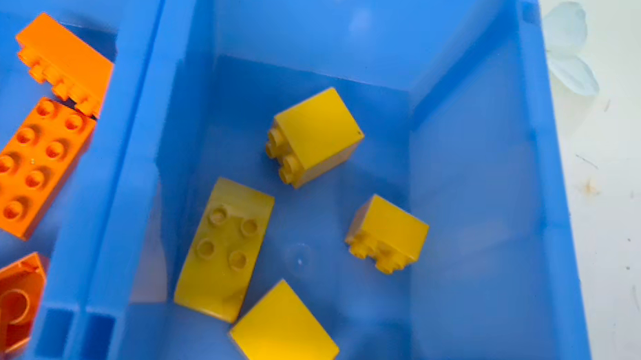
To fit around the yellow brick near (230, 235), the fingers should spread 32 mm.
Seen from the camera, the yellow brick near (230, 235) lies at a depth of 231 mm.
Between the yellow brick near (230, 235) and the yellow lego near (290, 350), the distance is 57 mm.
